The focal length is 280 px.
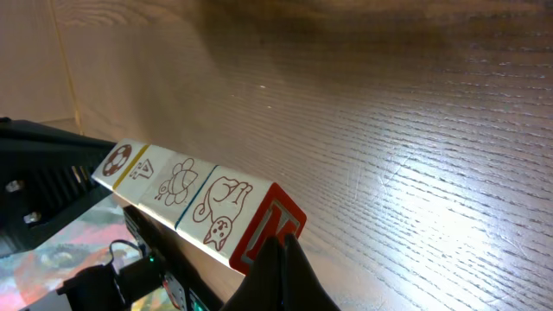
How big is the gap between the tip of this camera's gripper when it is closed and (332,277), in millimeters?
158

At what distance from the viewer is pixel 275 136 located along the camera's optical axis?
23.4 cm

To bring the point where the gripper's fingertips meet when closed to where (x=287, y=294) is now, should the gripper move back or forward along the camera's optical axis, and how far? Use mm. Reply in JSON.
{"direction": "back", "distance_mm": 34}

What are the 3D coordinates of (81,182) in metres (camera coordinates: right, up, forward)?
(-0.118, -0.017, 0.170)

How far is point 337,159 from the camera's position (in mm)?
195

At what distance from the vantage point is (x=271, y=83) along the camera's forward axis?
22.2 cm

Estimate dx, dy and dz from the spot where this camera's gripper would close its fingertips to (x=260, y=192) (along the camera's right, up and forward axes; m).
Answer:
(-0.004, 0.022, 0.002)

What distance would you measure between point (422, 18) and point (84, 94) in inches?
31.26

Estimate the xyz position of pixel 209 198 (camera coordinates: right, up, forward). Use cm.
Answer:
(-2.4, -1.6, 10.3)

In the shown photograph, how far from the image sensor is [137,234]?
0.567m

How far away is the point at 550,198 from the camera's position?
0.392 ft

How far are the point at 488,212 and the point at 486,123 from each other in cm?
4.4

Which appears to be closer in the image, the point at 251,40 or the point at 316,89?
the point at 316,89

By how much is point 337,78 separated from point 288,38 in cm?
4.9

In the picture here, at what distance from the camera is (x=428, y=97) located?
143 mm

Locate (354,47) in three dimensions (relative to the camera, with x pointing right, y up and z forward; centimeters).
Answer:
(4.8, 6.3, 16.5)

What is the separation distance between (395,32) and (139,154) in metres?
0.147

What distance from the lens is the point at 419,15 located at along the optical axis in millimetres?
136

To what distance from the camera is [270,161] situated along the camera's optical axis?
248mm

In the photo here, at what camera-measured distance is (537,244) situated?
0.127 meters

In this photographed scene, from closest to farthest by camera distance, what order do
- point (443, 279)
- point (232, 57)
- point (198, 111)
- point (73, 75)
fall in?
point (443, 279), point (232, 57), point (198, 111), point (73, 75)

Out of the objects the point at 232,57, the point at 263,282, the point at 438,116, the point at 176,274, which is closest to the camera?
the point at 263,282

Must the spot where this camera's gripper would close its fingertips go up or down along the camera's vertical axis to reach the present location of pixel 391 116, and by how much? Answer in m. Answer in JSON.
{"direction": "up", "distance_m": 0.057}

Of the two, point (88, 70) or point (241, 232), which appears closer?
point (241, 232)

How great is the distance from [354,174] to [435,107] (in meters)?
0.065

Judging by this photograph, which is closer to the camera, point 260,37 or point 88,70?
point 260,37
